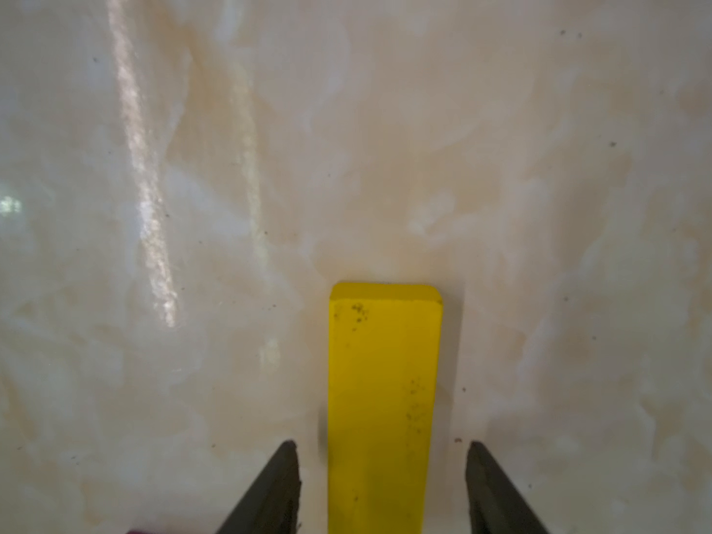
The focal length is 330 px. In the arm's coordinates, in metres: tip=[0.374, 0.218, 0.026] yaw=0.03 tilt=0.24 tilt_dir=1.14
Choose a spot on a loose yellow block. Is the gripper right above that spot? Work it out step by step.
Loose yellow block: at (382, 379)
Spot straight below the gripper: (390, 461)
Gap right in the picture: about -0.003 m
Gap up in the picture: about 0.026 m
Picture right, in the arm's axes = (cos(yaw), sin(yaw)) = (cos(0.03), sin(0.03)) = (1.000, 0.030)
Picture up, in the arm's axes = (-sin(yaw), cos(yaw)) = (-0.030, 1.000)
Move = gap right * picture right + gap up * picture up = -0.003 * (1.000, 0.030) + 0.026 * (-0.030, 1.000) = (-0.004, 0.026) m
Target = tip + move = (0.374, 0.218) + (-0.004, 0.026) = (0.370, 0.244) m
Length of the move = sqrt((-0.004)^2 + 0.026^2) = 0.026 m
Lined up (within 0.02 m)? 0.026 >= 0.02, so no
